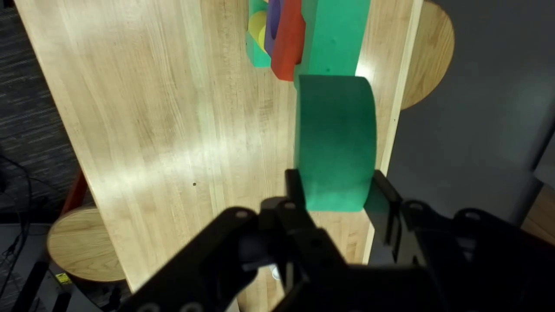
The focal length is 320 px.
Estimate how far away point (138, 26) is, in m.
0.47
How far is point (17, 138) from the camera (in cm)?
140.8
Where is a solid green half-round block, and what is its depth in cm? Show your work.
Pixel: (336, 106)
Endpoints: (333, 210), (337, 76)
Apparent span = √((337 − 333)² + (210 − 76)²) = 134 px
Real span ≈ 7.4 cm
Depth = focal length × real span ÷ apparent span = 320 × 7.4 ÷ 134 = 17.7 cm
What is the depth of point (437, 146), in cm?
223.2
